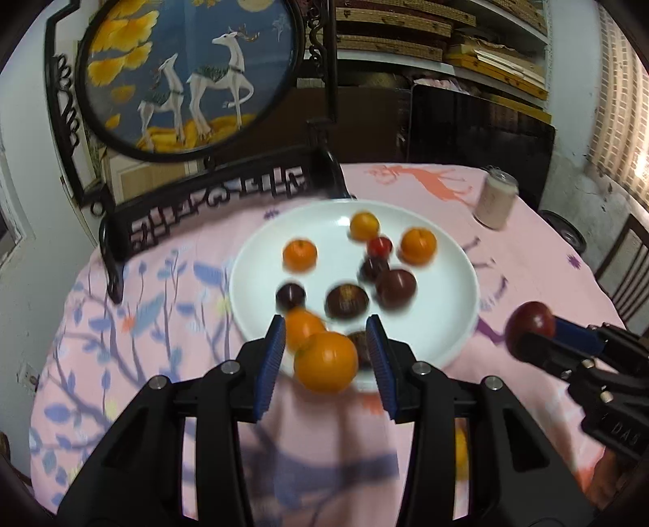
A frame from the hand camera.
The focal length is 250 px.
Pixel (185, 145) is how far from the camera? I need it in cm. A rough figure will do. About 26 centimetres
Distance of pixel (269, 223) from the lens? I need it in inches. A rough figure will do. About 12 inches
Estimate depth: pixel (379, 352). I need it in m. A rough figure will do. About 0.09 metres
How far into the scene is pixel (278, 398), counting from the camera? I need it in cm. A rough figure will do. About 18 centimetres
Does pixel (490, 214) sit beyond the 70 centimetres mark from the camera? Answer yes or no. No
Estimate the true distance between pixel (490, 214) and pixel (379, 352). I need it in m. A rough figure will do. About 0.37 metres
